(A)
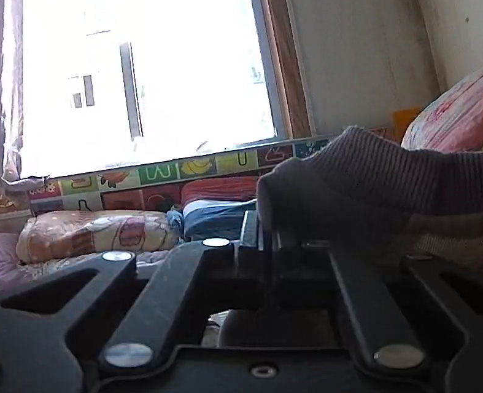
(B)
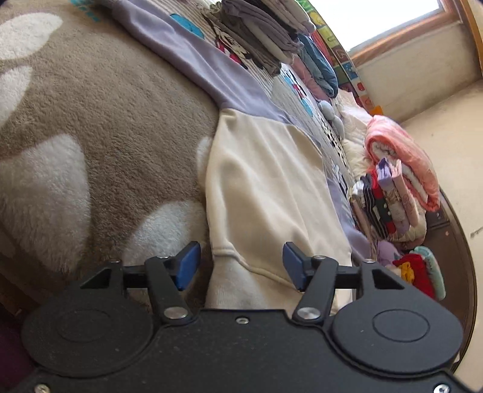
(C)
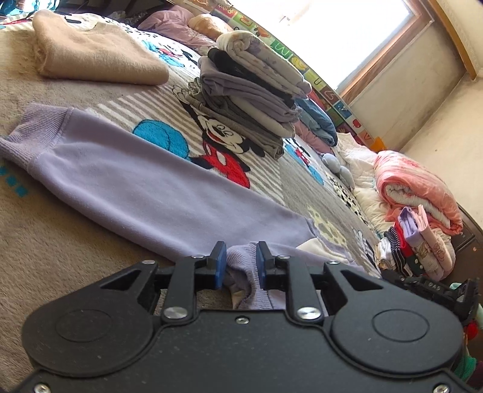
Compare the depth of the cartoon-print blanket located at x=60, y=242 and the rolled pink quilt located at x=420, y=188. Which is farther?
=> rolled pink quilt
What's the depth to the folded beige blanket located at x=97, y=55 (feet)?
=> 0.7
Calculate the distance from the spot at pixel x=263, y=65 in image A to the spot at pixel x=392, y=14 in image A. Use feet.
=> 2.4
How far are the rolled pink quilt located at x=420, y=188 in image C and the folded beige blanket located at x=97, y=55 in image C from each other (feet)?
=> 4.1
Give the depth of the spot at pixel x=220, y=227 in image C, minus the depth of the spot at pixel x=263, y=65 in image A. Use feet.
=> -6.3
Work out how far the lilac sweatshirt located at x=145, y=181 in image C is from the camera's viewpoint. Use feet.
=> 0.6
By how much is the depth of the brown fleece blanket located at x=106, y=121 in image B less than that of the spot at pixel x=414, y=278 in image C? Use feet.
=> 0.4
